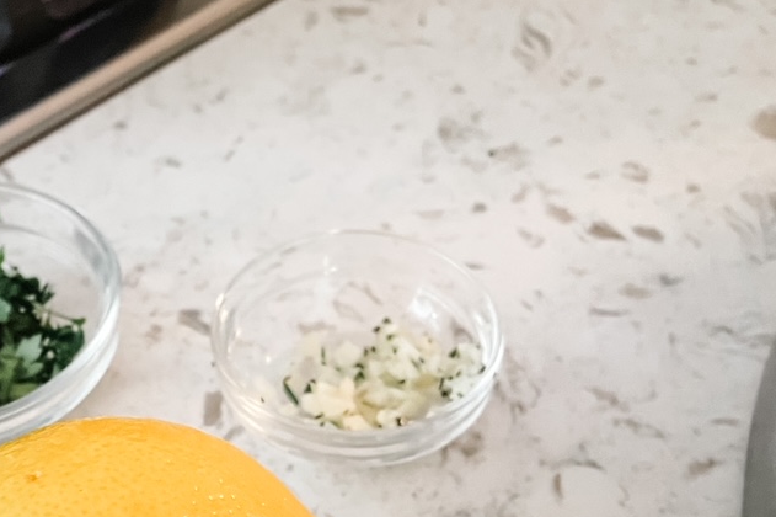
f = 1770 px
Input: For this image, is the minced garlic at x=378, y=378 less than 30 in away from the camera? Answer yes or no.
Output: Yes.
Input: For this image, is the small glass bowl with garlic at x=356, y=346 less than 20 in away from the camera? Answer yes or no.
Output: Yes.
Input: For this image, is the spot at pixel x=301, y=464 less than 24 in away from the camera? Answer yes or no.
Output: Yes.
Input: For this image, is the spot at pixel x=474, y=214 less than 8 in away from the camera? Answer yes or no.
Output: No.
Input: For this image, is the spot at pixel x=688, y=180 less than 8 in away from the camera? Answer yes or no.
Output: No.
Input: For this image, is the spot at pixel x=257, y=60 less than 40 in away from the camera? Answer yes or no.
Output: Yes.
